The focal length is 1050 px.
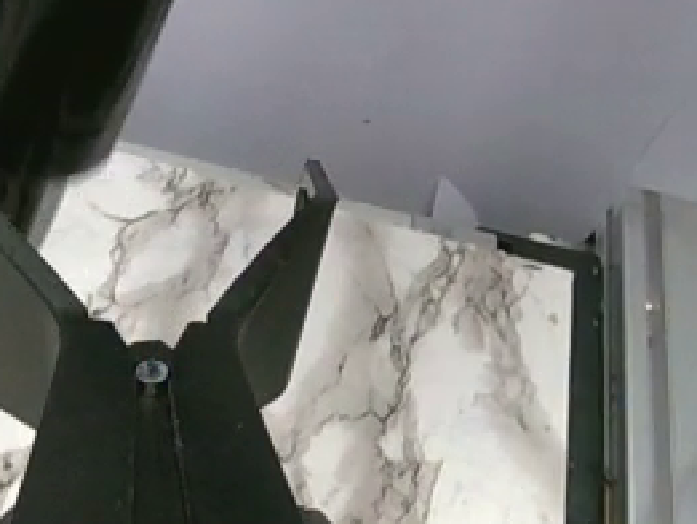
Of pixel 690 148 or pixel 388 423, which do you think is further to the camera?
pixel 690 148

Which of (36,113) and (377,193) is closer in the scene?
(36,113)

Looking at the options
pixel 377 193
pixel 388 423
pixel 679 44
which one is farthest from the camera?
pixel 377 193

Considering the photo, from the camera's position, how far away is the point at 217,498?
11.2 centimetres

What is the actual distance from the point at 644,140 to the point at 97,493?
16.22 inches

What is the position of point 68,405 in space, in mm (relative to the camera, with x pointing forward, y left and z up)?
(120, 33, -17)

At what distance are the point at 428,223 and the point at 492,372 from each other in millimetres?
91

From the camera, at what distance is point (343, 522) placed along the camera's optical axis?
1.221 feet

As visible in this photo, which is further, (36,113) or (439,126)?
(439,126)

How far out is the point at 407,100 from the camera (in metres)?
0.476

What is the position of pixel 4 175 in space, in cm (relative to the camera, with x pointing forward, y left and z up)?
(16.5, 5.5, 1.4)

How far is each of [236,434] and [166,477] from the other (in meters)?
0.010

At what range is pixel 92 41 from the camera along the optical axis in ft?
0.506

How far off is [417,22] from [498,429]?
16.7cm

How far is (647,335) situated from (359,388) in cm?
13.5

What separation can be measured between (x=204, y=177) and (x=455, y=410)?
0.145 m

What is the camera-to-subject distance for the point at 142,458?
0.115 meters

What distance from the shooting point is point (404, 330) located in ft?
1.417

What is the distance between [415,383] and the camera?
41.8 cm

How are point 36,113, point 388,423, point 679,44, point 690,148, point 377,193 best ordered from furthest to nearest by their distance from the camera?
point 377,193 > point 690,148 > point 679,44 > point 388,423 > point 36,113

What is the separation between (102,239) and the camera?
0.419 m

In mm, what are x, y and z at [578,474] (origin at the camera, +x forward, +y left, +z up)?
(415, -89, -83)

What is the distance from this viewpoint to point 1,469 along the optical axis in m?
0.348
